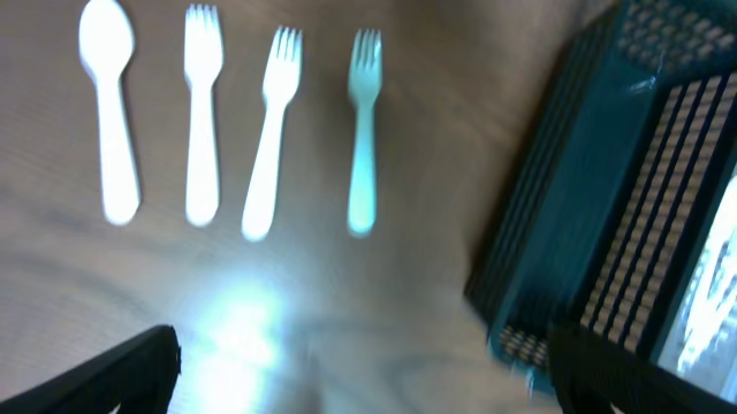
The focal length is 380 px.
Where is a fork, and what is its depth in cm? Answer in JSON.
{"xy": [285, 56], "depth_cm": 30.1}
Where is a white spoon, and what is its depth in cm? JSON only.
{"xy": [106, 32], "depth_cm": 27.7}
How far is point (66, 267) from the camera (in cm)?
28.6
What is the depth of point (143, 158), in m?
0.291
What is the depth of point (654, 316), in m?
0.265
